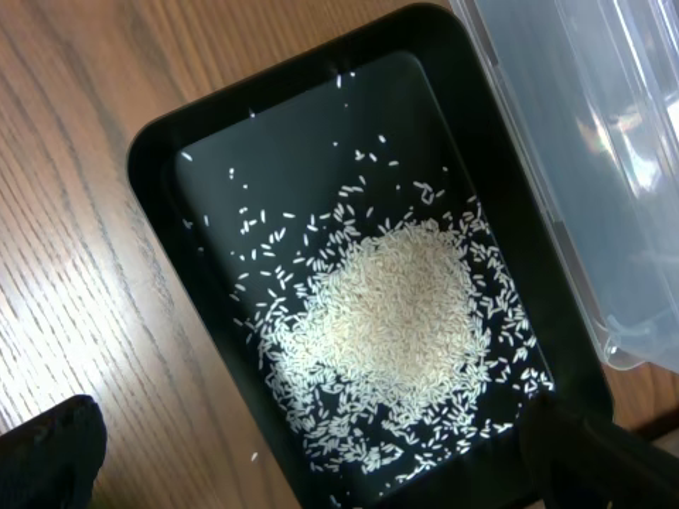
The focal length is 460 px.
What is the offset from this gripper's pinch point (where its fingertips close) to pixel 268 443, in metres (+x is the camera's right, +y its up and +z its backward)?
(-0.034, -0.076, -0.169)

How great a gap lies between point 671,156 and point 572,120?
7.3cm

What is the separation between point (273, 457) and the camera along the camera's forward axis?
0.266 meters

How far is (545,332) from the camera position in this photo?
0.979 ft

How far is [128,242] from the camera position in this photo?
249 millimetres

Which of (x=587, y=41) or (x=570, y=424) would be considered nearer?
(x=570, y=424)

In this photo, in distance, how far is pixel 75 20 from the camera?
0.767ft

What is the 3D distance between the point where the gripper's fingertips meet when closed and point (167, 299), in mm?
185

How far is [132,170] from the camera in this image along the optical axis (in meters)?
0.224

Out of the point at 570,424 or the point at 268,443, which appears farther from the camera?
the point at 268,443

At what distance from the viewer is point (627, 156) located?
30.1 cm

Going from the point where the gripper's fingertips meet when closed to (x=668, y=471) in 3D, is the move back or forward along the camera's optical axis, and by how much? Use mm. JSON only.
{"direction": "back", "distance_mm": 34}

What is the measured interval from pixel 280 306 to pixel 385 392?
8.4cm

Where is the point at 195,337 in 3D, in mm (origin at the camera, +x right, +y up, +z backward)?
(-83, -48, -261)

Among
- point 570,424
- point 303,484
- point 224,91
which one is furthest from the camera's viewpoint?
point 303,484

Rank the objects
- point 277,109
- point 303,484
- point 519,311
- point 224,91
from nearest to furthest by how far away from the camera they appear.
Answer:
point 224,91
point 277,109
point 303,484
point 519,311

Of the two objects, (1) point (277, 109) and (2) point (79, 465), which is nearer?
(2) point (79, 465)

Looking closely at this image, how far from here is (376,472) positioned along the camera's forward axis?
11.29 inches

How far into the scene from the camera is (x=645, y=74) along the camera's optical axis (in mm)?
302

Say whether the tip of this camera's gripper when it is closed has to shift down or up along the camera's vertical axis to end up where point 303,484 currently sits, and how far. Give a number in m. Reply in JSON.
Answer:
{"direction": "down", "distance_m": 0.106}

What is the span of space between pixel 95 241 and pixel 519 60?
0.269 meters

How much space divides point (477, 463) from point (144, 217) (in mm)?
254

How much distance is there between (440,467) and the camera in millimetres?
295

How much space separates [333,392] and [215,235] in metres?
0.116

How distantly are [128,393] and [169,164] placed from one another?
13.3cm

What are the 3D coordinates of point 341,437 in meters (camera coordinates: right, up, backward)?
(0.001, -0.112, -0.280)

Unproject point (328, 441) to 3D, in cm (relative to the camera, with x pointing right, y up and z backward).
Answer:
(-0.7, -11.4, -27.9)
